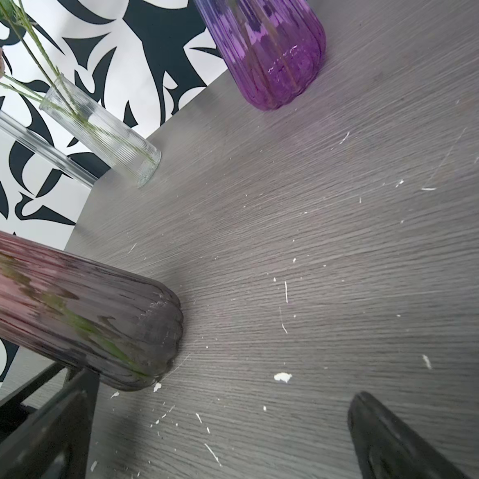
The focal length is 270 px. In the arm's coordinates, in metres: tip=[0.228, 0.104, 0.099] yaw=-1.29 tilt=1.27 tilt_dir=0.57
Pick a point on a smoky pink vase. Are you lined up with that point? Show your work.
Smoky pink vase: at (37, 293)
Going straight down, the gripper lands at: (339, 435)
Error right in the image ≈ -0.147 m
Error up in the image ≈ 0.086 m
Image right, in the arm's axes = (cos(yaw), sin(yaw)) = (cos(-1.29), sin(-1.29)) = (0.277, -0.961)
Image up, in the arm's axes = (-sin(yaw), cos(yaw)) = (0.961, 0.277)
Move = error right × image right + error up × image up = -0.147 × (0.277, -0.961) + 0.086 × (0.961, 0.277) = (0.042, 0.165) m
New position = tip + move = (0.228, 0.104) + (0.042, 0.165) = (0.270, 0.269) m
Distance to move = √(0.042² + 0.165²) = 0.170 m
Lined up (within 0.02 m)? 0.170 ≥ 0.02, so no
